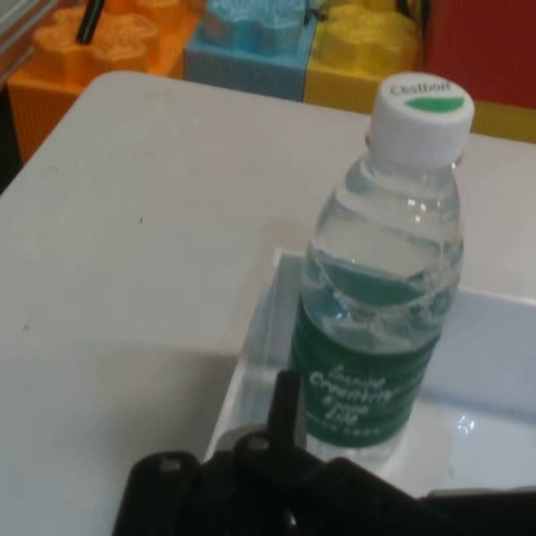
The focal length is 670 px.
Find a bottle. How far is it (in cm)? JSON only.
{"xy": [384, 256], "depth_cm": 23.6}
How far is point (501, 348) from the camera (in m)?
0.33
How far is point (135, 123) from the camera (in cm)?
52.1
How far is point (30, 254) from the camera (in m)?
0.40
